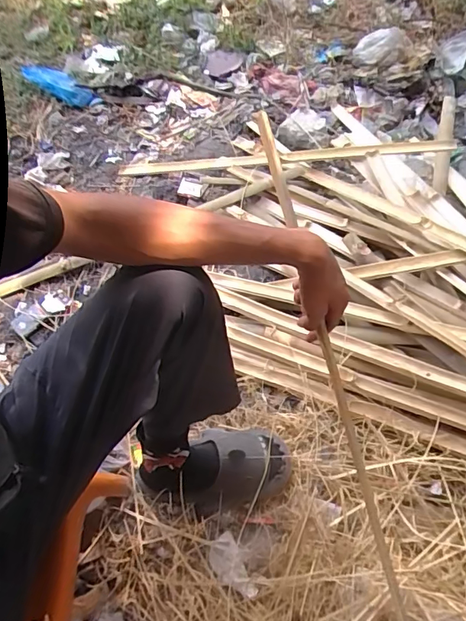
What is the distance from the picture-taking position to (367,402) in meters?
0.89

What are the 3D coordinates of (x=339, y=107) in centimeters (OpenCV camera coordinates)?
(32.9, -62.9, 139.1)

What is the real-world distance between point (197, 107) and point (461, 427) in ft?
3.74

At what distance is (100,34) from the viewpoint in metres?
1.50

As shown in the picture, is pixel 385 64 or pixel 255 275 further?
pixel 385 64

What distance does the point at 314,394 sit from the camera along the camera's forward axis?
922 millimetres

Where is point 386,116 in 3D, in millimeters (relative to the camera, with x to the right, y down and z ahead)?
(481, -608, 1405)

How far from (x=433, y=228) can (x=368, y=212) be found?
15.4 centimetres

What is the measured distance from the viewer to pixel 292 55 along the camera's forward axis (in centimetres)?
150.8

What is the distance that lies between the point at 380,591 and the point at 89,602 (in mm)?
474

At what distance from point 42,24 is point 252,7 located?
0.72 m

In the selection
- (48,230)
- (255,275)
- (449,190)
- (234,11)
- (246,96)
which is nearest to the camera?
(48,230)

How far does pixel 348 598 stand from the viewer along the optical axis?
68.9 centimetres

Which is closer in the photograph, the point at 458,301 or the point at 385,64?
the point at 458,301

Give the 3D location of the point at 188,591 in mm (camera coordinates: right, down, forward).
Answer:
(-70, 444, 710)

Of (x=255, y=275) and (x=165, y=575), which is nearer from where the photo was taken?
(x=165, y=575)

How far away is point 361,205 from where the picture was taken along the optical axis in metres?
1.10

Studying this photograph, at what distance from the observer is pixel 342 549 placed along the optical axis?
2.443 ft

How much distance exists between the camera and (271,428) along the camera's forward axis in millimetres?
890

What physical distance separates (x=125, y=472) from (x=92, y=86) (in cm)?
114.4

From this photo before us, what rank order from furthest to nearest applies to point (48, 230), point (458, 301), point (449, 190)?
point (449, 190)
point (458, 301)
point (48, 230)

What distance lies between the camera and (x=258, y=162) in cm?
122.5

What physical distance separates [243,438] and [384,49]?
132.4 centimetres
